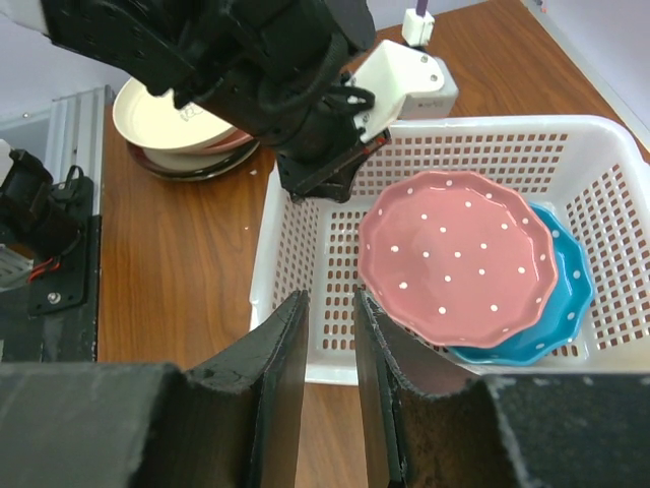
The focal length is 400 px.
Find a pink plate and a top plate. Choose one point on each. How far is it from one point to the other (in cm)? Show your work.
Pink plate: at (457, 256), depth ≈ 41.2 cm
Top plate: at (147, 121), depth ≈ 53.0 cm
Offset across the image ≈ 41.6 cm
Depth offset = 53.0 - 41.2 = 11.8 cm
Straight-line distance = √(offset across the image² + depth offset²) = √(41.6² + 11.8²) = 43.2 cm
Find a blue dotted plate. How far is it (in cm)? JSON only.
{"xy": [559, 325], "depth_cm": 37.9}
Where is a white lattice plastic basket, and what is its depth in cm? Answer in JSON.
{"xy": [576, 165], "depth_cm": 41.4}
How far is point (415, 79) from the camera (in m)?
0.27
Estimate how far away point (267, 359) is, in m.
0.08
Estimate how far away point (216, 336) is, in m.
0.44
